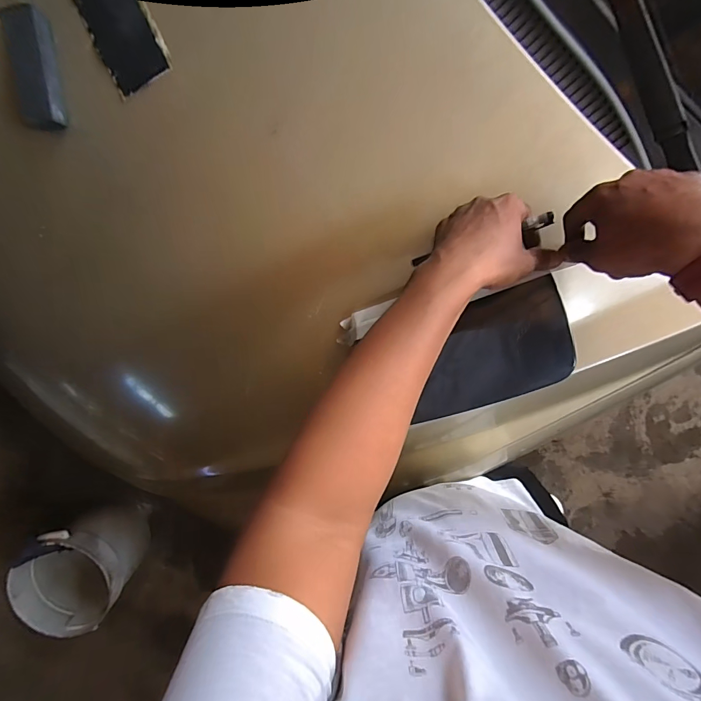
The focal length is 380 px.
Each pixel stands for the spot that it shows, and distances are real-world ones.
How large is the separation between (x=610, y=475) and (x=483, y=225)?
148.6cm

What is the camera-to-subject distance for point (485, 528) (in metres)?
0.355

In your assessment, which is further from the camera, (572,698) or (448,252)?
(448,252)

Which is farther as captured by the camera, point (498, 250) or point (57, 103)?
point (57, 103)

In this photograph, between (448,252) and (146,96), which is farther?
(146,96)

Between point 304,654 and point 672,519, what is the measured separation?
1.770 m

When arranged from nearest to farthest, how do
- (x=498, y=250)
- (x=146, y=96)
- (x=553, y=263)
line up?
(x=498, y=250) → (x=553, y=263) → (x=146, y=96)

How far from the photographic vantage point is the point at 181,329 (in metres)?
1.079

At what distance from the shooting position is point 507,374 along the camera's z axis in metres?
0.617

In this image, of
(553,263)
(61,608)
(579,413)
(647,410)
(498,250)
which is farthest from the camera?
(647,410)

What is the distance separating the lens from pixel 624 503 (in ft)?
4.609

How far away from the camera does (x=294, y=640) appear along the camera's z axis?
0.195m

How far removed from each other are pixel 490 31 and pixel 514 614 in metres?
0.509

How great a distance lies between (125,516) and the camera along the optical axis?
1276 millimetres

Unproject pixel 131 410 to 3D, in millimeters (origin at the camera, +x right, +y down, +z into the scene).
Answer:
(-564, 157, 978)

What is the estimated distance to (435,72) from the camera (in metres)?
0.416

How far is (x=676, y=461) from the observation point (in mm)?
1409

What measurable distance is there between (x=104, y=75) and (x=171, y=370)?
763 millimetres

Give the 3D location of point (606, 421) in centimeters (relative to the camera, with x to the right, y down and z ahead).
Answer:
(93.9, 26.5, 140.6)

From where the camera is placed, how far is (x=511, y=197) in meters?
0.365

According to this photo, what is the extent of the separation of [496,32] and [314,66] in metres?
0.190

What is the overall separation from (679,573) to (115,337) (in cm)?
198.5

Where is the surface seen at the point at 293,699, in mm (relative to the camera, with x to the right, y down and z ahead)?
(-28, 169, 178)
